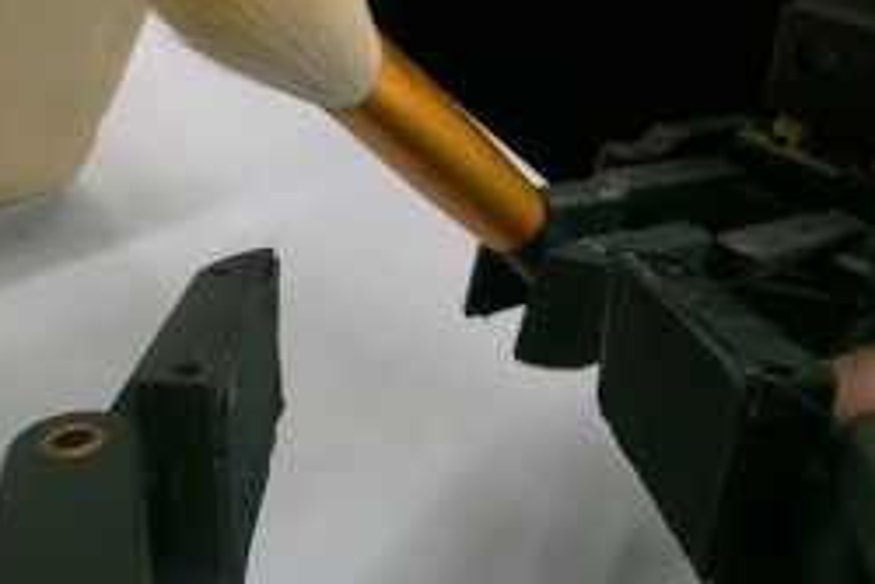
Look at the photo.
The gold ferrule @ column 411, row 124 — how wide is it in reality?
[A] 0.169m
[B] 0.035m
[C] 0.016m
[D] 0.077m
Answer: [C] 0.016m
